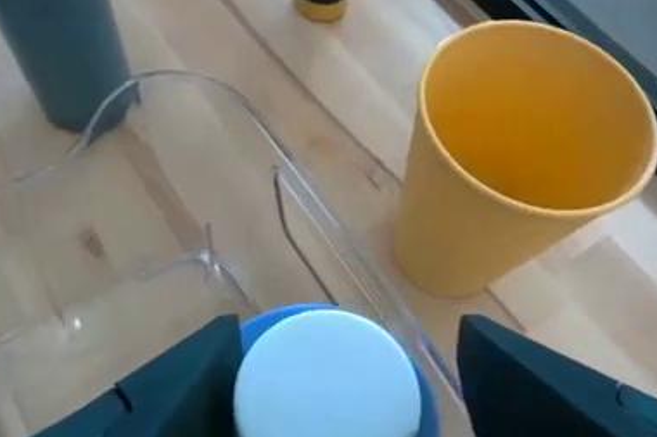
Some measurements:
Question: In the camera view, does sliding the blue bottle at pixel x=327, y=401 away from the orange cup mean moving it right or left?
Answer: Left

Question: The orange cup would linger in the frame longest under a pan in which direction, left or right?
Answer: Right

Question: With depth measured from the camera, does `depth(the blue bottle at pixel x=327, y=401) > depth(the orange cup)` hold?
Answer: No

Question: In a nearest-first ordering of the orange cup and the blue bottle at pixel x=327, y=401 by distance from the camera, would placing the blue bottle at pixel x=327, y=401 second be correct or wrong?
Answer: Wrong

